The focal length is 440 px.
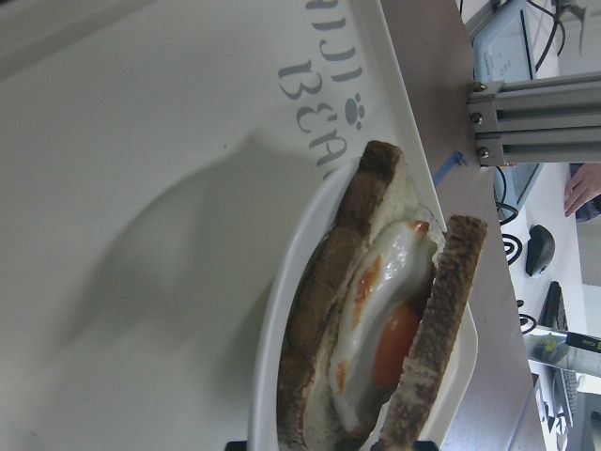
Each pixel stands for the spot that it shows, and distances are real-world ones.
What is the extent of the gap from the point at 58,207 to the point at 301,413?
0.108 metres

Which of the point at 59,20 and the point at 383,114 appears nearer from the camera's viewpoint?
the point at 59,20

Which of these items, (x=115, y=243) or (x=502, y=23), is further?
(x=502, y=23)

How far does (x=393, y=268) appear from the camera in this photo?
6.51 inches

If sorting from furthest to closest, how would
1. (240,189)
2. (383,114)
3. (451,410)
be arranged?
(451,410) > (383,114) > (240,189)

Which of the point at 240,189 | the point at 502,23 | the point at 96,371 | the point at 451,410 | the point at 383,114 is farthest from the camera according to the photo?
the point at 502,23

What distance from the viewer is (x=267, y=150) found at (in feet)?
0.689

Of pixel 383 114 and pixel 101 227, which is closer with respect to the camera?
pixel 101 227

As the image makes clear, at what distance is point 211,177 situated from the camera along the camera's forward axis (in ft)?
0.619

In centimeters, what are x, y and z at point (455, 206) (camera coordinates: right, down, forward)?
(13.1, -1.8, 37.0)

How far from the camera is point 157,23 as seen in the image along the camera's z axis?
0.531 ft

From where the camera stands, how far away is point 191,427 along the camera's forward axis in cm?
19.2

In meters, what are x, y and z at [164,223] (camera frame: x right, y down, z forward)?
(-0.054, -0.002, 0.174)

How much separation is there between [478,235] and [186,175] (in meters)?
0.120

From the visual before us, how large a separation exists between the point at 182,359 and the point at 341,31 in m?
0.188

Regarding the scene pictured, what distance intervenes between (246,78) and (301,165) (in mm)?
53

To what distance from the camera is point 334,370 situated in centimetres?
15.6

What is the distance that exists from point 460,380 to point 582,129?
233 mm

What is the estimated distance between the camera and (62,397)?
0.499ft

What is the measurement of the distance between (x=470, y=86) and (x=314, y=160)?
21.1cm

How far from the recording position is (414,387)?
15.5cm

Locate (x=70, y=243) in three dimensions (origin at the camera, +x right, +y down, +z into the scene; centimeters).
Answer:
(-7.9, 0.5, 15.0)

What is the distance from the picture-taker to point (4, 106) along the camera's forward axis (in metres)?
0.131
